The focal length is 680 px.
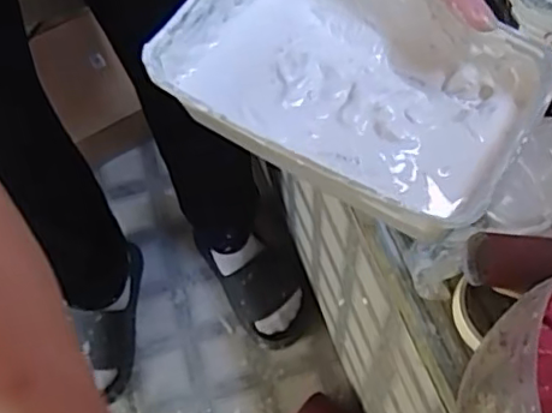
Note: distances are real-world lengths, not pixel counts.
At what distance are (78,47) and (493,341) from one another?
3.357 feet

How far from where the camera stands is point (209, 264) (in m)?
1.210

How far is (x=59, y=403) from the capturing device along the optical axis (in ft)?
0.818

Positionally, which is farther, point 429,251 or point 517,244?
point 429,251

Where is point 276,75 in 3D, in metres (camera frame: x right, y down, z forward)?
(0.000, -0.065, 0.337)

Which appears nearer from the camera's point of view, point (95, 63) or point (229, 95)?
point (229, 95)

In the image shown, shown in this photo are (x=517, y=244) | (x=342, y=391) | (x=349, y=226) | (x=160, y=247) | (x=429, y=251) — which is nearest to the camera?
(x=517, y=244)

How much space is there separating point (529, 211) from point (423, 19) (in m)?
0.282

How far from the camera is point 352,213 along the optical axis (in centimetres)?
67.4

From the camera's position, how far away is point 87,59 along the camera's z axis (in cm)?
126.1

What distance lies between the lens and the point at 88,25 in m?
1.263

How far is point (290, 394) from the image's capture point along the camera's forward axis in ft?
3.617

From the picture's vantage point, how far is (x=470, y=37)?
32.4 centimetres

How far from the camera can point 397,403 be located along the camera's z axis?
30.76 inches

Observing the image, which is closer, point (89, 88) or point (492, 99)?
point (492, 99)

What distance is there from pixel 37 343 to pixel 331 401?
85.7 centimetres

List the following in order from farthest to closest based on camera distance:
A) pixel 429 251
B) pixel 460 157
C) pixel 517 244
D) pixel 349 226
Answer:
pixel 349 226
pixel 429 251
pixel 517 244
pixel 460 157

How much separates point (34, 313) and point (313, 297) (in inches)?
34.21

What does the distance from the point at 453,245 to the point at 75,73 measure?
88.2cm

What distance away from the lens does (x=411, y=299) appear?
1.974 ft

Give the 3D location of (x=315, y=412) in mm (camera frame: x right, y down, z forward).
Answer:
(61, 312, 1039)

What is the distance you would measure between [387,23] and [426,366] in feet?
1.139

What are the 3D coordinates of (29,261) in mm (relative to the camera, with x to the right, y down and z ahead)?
(-103, 23, 303)
